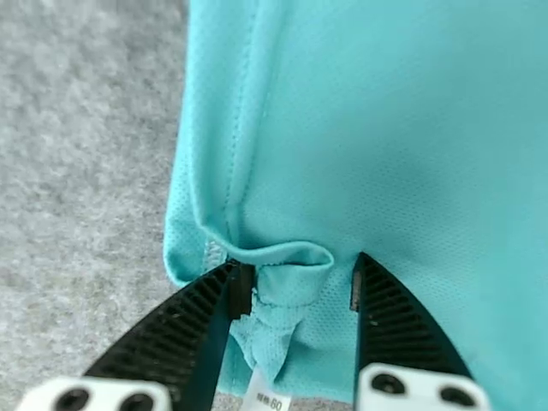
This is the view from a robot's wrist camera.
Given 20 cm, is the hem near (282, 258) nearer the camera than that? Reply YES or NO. YES
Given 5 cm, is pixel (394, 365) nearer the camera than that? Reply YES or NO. NO
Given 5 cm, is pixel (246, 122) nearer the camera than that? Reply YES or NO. NO
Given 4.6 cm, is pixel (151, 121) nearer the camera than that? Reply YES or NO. NO
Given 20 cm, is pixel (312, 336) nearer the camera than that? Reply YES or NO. YES
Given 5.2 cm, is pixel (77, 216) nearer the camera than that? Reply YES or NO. NO
